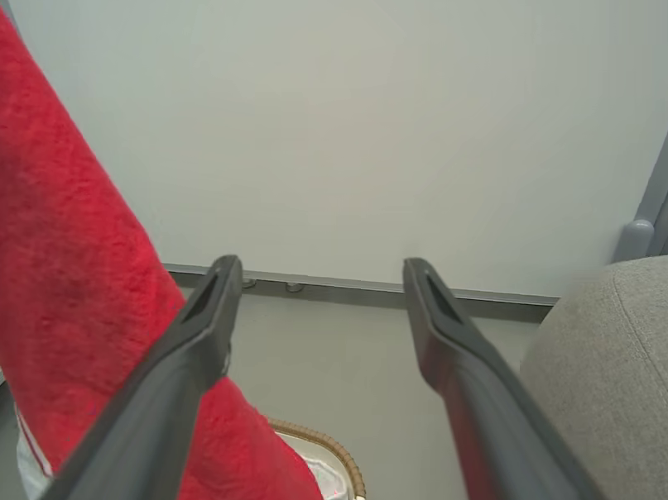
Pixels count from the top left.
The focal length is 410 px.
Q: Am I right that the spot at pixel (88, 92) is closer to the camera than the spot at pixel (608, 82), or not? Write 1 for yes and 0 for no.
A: 0
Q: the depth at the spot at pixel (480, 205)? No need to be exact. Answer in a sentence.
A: The spot at pixel (480, 205) appears at a camera distance of 63 centimeters.
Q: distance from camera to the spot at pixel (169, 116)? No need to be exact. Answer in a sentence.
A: The camera is separated from the spot at pixel (169, 116) by 63 centimeters.
